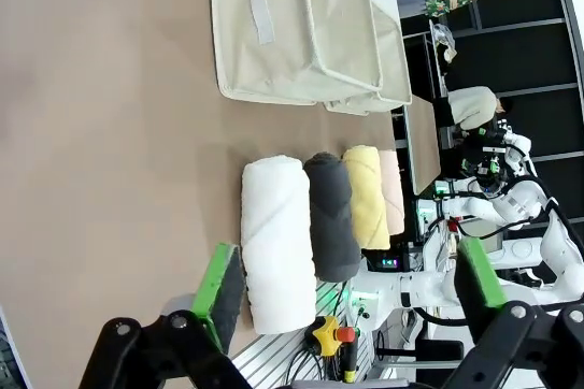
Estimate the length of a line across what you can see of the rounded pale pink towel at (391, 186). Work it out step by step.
Real size ≈ 20.6 cm
Edges: (387, 151), (398, 234)
Size in the image = √((398 − 387)² + (234 − 151)²) = 84 px
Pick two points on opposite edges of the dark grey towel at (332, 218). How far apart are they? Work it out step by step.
Real size ≈ 20.6 cm
Edges: (325, 153), (339, 281)
Size in the image = √((339 − 325)² + (281 − 153)²) = 129 px
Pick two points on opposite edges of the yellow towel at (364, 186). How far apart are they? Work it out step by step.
Real size ≈ 21.1 cm
Edges: (359, 146), (374, 248)
Size in the image = √((374 − 359)² + (248 − 146)²) = 103 px
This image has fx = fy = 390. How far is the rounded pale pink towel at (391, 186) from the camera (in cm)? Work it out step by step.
Depth = focal length × real size ÷ size in the image = 390 × 20.6 ÷ 84 = 95.6 cm
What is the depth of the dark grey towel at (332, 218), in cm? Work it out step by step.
Depth = focal length × real size ÷ size in the image = 390 × 20.6 ÷ 129 = 62.3 cm
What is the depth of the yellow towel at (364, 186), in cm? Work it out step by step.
Depth = focal length × real size ÷ size in the image = 390 × 21.1 ÷ 103 = 79.9 cm
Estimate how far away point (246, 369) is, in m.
0.622
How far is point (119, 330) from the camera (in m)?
0.086
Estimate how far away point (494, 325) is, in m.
0.088
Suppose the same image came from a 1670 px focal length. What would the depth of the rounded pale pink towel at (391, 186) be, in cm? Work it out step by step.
Depth = focal length × real size ÷ size in the image = 1670 × 20.6 ÷ 84 = 409.5 cm
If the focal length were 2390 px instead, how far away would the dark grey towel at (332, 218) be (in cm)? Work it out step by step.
Depth = focal length × real size ÷ size in the image = 2390 × 20.6 ÷ 129 = 381.7 cm
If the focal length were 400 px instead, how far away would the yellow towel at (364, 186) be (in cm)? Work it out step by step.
Depth = focal length × real size ÷ size in the image = 400 × 21.1 ÷ 103 = 81.9 cm
